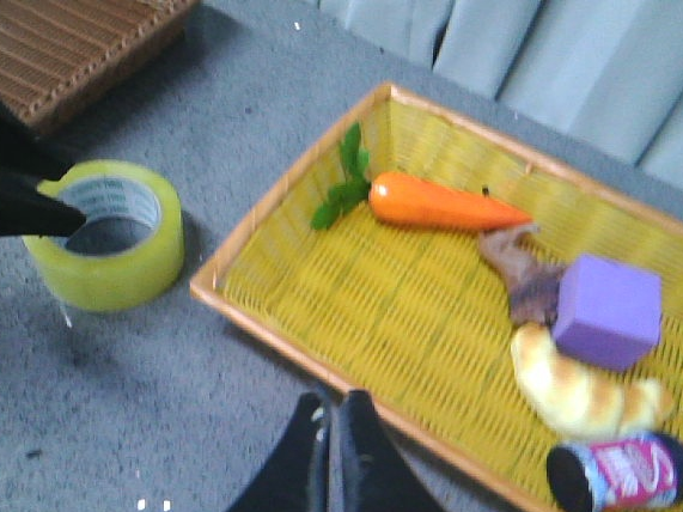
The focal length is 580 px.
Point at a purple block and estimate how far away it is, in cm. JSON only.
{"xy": [607, 325], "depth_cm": 41.3}
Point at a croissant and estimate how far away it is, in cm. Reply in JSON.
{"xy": [578, 401], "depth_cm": 39.9}
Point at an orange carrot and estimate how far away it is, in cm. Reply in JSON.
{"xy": [402, 197], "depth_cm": 48.5}
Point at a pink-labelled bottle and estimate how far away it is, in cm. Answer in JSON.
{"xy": [644, 469], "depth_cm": 36.3}
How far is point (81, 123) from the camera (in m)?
0.538
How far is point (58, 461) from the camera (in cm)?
37.3
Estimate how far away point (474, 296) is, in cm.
48.2
